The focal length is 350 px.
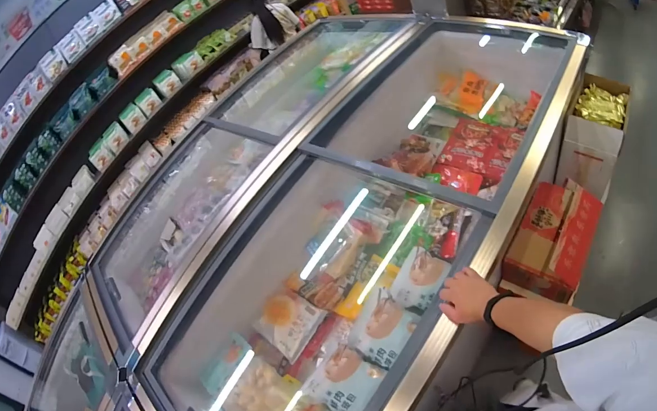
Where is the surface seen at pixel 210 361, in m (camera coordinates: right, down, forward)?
(-0.437, 0.521, 1.075)

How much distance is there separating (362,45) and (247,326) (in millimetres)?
1383

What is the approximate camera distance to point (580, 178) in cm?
102.0

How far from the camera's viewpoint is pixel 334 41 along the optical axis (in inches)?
131.83

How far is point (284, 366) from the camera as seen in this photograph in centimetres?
109.9

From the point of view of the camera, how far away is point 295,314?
1145mm

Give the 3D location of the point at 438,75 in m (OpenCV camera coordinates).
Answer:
(0.488, -0.615, 1.484)

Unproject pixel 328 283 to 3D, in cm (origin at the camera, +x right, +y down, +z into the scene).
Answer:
(-0.4, 26.9, 119.5)

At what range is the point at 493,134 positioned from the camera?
4.424 feet

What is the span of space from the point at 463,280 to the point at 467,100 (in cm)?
105.5

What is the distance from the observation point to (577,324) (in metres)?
0.28

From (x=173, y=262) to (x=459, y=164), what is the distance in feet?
4.27

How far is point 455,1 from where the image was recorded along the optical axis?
1.41 metres

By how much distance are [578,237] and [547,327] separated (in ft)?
1.75

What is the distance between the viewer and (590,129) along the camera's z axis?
90.2 cm

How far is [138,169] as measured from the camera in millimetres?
3031
